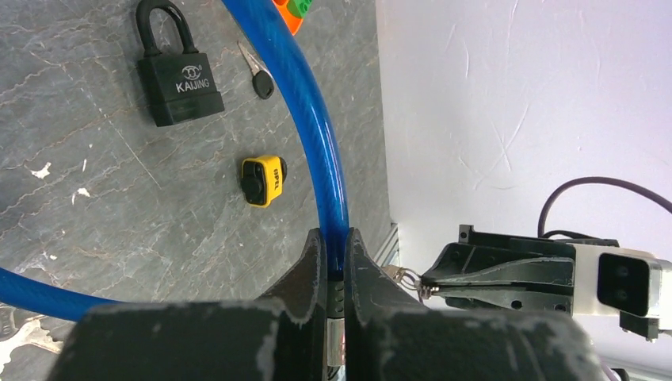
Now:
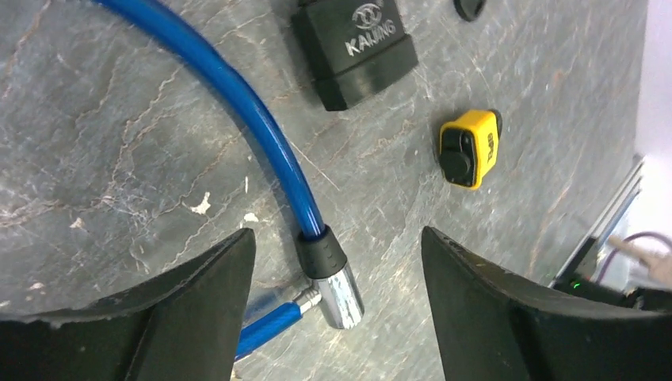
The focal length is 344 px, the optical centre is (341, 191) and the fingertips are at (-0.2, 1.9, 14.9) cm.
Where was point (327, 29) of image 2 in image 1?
[163, 72]
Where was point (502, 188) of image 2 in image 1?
[292, 220]
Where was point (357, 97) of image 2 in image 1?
[179, 117]
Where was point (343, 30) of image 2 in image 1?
[174, 75]
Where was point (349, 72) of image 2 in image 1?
[176, 101]
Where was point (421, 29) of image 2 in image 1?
[230, 95]
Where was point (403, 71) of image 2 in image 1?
[213, 110]
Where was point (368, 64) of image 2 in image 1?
[189, 100]
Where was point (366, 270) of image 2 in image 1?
[178, 260]
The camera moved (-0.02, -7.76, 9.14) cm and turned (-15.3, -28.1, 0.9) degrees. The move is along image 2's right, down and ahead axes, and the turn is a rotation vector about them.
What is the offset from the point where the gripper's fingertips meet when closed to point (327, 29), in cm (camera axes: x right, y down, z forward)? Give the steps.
In image 1: (163, 72)
Lens distortion: small
Without the rotation = (163, 72) rotated by (15.3, 28.1, -0.9) degrees = (334, -20)
Disparity in y = -20 − 29 = -49 px
Pixels from centre = -20 − 191 = -211 px
Depth = (focal length × move down − pixels from centre × move ahead) ÷ disparity = (344 × (-7.76) − (-211) × 9.14) ÷ (-49) = (-2669.44 − (-1928.54)) ÷ (-49) = -740.9 ÷ (-49) = 15.1 cm
Right of the camera = (x − centre x) × depth ÷ focal length = (327 − 341) × 15.1 ÷ 344 = -0.6 cm
Down from the camera = (y − centre y) × depth ÷ focal length = (29 − 191) × 15.1 ÷ 344 = -7.1 cm
From the fingertips = (right, down, depth) − fingertips = (-0.6, -7.1, 15.1) − (-0.2, 1.9, 14.9) = (-0.4, -9.0, 0.2) cm
Between the fingers? no
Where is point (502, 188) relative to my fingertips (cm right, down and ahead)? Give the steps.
In image 1: (292, 220)
Lens distortion: small
Without the rotation = (292, 220) rotated by (15.3, 28.1, -0.9) degrees = (468, 124)
Disparity in y = 124 − 188 = -64 px
Pixels from centre = 124 − 191 = -67 px
Depth = (focal length × move down − pixels from centre × move ahead) ÷ disparity = (344 × (-7.76) − (-67) × 9.14) ÷ (-64) = (-2669.44 − (-612.38)) ÷ (-64) = -2057.06 ÷ (-64) = 32.1 cm
Right of the camera = (x − centre x) × depth ÷ focal length = (502 − 341) × 32.1 ÷ 344 = 15.0 cm
Down from the camera = (y − centre y) × depth ÷ focal length = (188 − 191) × 32.1 ÷ 344 = -0.3 cm
From the fingertips = (right, down, depth) − fingertips = (15.0, -0.3, 32.1) − (-0.2, 1.9, 14.9) = (15.2, -2.2, 17.2) cm
Between the fingers? no
